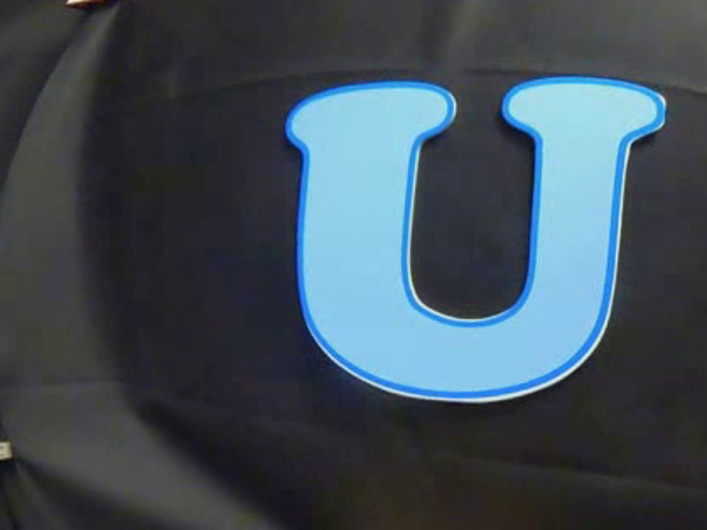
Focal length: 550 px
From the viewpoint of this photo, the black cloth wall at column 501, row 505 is 19 inches away.
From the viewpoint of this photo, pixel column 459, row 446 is 19 inches away.
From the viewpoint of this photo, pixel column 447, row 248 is 19 inches away.
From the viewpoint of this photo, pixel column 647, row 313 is 15 inches away.
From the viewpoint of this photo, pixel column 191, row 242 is 25 inches away.
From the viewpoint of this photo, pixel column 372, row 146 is 20 inches away.
